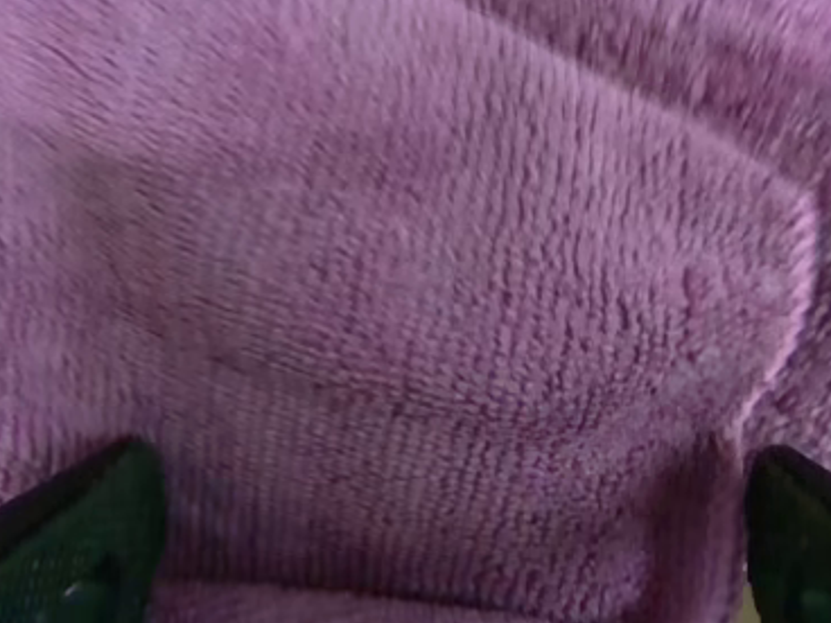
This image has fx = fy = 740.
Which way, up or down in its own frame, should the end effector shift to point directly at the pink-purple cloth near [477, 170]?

up

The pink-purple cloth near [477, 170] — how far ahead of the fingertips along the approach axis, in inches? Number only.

0.7

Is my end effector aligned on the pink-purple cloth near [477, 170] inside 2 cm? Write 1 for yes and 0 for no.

0

